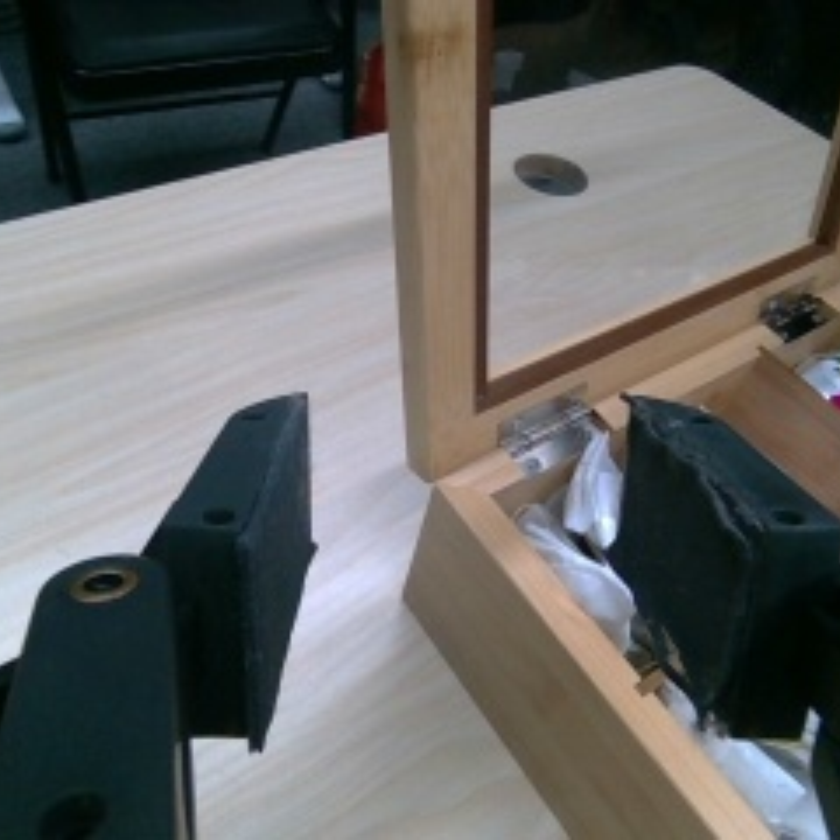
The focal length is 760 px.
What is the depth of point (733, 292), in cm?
28.7
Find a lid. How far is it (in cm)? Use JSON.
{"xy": [638, 201], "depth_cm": 24.1}
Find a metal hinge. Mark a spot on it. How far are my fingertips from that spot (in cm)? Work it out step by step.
Where the fingertips would meet: at (470, 470), depth: about 11.4 cm
Metal hinge: at (547, 432), depth: about 24.9 cm
Forward = object depth - fingertip depth = 24.9 - 11.4 = 13.5 cm
Right of the fingertips: about 3.7 cm
Down from the fingertips: about -0.4 cm
Straight-line distance = sqrt(forward^2 + right^2 + down^2) = sqrt(13.5^2 + 3.7^2 + (-0.4)^2) = 14.0 cm
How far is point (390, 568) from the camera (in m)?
0.294
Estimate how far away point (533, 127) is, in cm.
19.9
